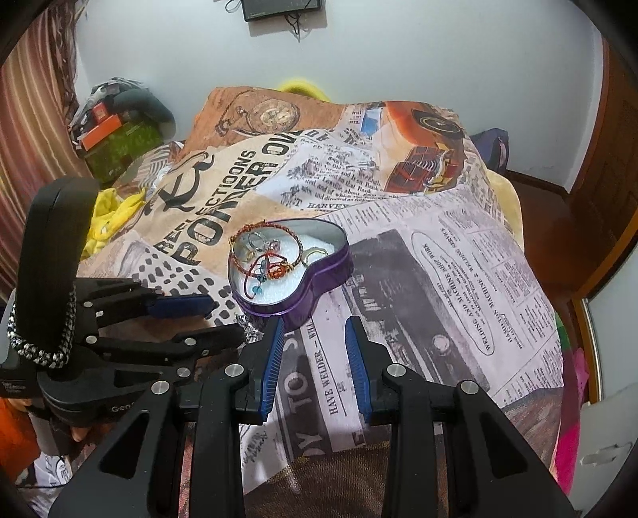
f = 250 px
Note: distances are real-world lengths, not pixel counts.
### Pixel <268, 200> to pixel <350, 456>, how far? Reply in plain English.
My estimate is 10.1 in.

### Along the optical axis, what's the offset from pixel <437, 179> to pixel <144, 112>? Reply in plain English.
30.9 in.

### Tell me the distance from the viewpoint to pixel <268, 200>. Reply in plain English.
It's 10.8 in away.

